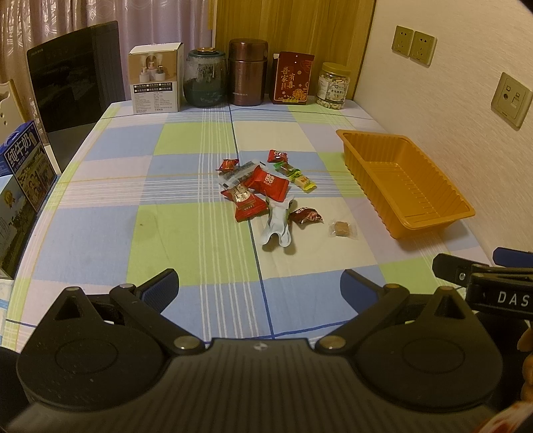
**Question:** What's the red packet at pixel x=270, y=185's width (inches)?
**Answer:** ~1.4 in

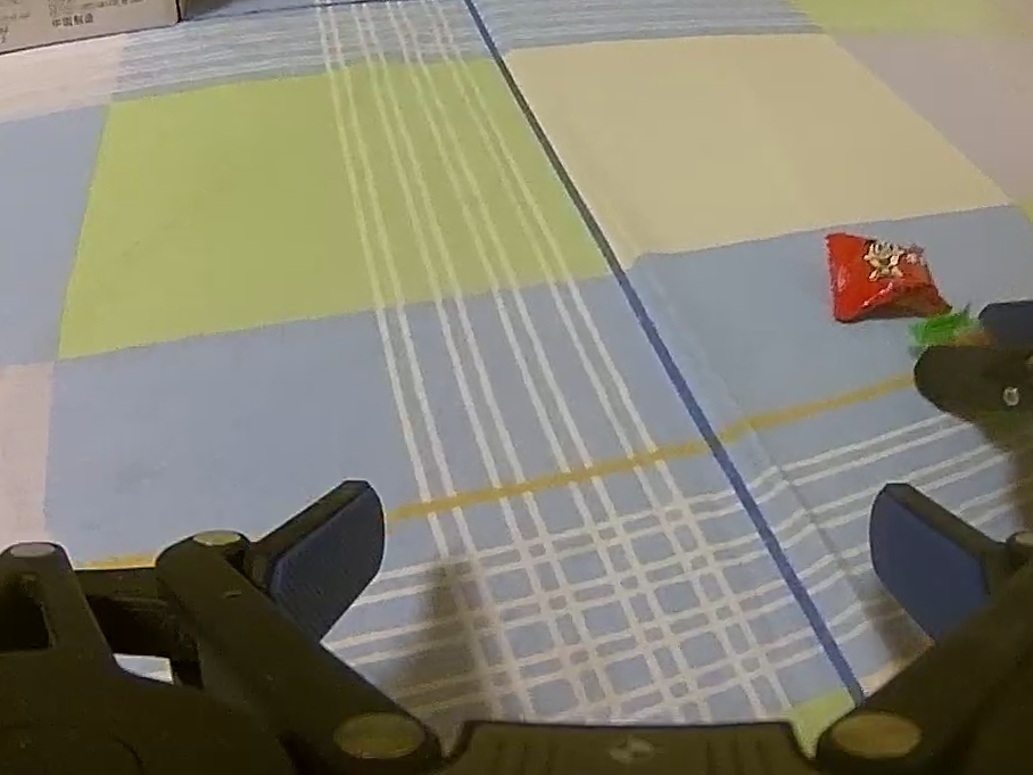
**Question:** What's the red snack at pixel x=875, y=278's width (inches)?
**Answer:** ~0.9 in

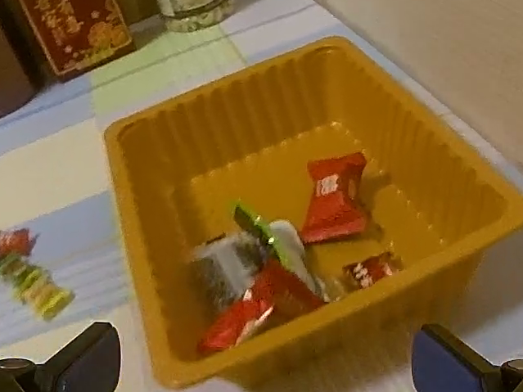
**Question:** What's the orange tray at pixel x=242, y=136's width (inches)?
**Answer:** ~8.4 in

